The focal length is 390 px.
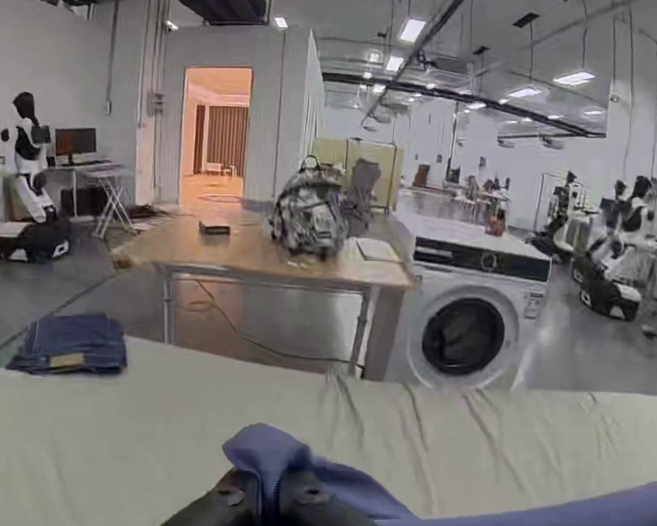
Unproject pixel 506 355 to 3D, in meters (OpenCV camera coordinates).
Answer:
(0.753, 0.368, 1.522)

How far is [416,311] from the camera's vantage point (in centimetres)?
146.7

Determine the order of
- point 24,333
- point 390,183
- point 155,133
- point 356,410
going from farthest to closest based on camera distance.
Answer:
point 390,183 → point 155,133 → point 24,333 → point 356,410

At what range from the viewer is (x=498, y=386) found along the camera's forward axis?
154.8 cm

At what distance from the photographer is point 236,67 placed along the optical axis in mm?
5743

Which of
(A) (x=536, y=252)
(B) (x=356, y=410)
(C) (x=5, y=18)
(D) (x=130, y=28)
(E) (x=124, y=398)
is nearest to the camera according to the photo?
(E) (x=124, y=398)

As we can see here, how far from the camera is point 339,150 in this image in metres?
7.495

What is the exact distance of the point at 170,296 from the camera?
144.0 centimetres

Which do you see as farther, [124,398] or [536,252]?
[536,252]

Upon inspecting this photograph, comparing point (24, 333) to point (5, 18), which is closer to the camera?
point (24, 333)

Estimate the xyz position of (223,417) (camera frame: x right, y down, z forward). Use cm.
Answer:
(-20.1, 30.4, 71.0)

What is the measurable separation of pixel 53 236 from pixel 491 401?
3.558 metres

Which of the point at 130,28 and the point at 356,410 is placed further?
the point at 130,28

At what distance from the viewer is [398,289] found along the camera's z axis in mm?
1210

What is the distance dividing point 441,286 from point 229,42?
5.911m

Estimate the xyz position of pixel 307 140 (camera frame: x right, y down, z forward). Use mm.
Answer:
(-334, -2225, 6931)

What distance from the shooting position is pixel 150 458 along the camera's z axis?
1.823ft

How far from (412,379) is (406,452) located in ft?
2.815

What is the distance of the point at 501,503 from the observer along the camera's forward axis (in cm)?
58.3

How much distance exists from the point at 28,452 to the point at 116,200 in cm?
427.4

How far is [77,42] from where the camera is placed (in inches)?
173.59

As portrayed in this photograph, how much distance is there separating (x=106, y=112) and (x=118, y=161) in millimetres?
816

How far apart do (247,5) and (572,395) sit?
5879mm
